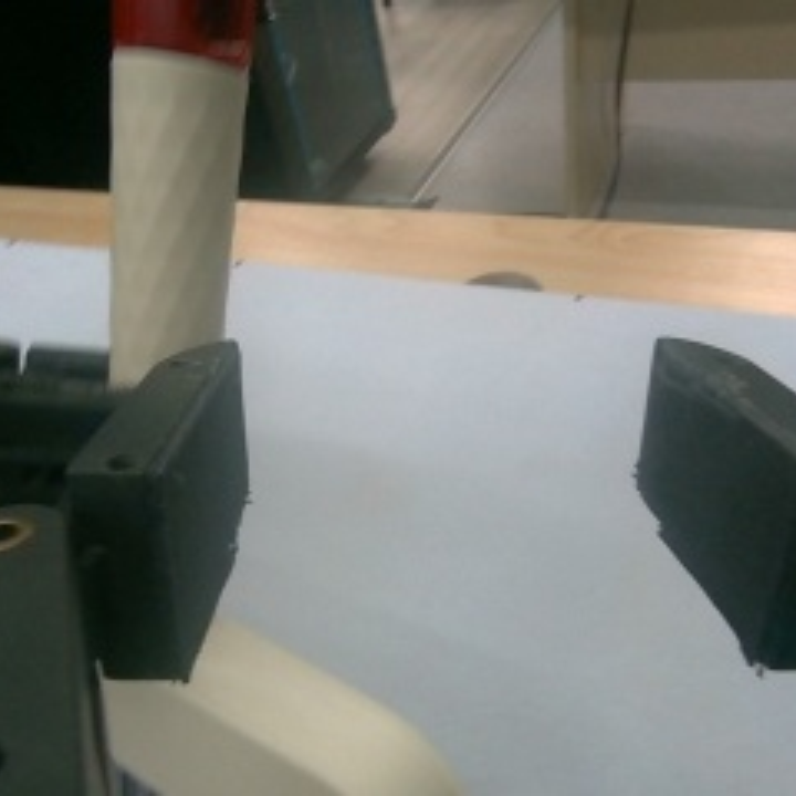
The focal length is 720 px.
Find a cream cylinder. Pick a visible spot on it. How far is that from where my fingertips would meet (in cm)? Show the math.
Where the fingertips would meet: at (450, 439), depth ≈ 11.2 cm
Cream cylinder: at (177, 91), depth ≈ 13.2 cm
Ahead = object depth - fingertip depth = 13.2 - 11.2 = 2.0 cm
Right of the fingertips ≈ -4.8 cm
Down from the fingertips ≈ -6.3 cm
Straight-line distance = sqrt(ahead^2 + right^2 + down^2) = sqrt(2.0^2 + (-4.8)^2 + (-6.3)^2) = 8.2 cm
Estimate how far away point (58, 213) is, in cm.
58.1
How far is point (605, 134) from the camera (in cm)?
143.7
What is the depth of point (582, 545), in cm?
24.9
